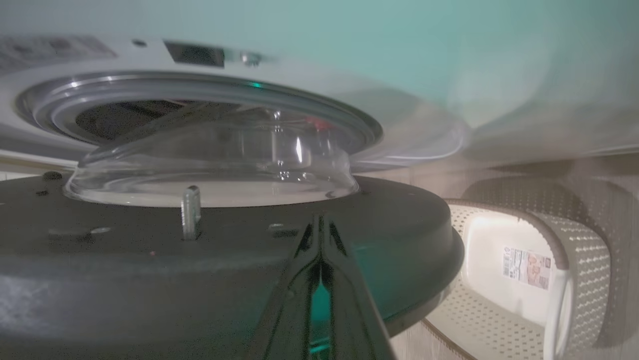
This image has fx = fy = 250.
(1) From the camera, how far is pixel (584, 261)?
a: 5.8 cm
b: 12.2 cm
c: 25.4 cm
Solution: c: 25.4 cm
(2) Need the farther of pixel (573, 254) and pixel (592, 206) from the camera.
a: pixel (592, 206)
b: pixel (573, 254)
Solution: a: pixel (592, 206)
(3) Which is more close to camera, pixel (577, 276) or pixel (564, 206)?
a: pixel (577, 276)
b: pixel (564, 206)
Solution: a: pixel (577, 276)
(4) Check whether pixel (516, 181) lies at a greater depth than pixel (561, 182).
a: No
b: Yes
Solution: b: Yes
